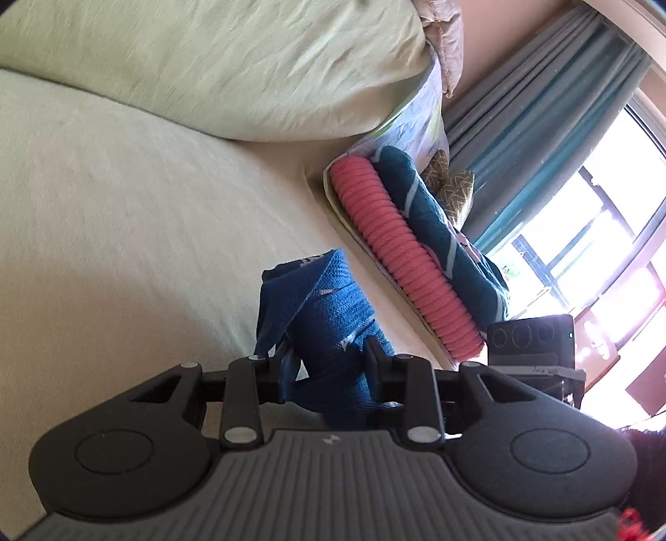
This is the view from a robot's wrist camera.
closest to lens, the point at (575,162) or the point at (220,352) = The point at (220,352)
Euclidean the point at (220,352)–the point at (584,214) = 2.628 m
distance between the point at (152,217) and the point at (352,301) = 0.163 m
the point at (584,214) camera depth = 1.806 m
